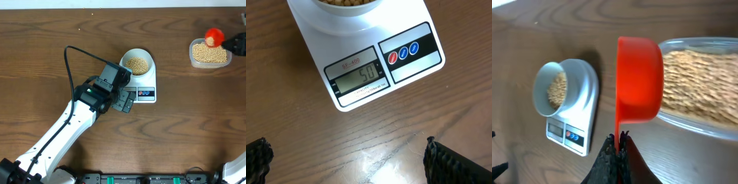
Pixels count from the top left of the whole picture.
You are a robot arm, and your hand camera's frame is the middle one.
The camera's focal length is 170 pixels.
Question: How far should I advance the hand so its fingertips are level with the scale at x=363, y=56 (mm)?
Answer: 130 millimeters

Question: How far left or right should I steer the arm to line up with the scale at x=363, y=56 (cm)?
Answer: right 1.7 centimeters

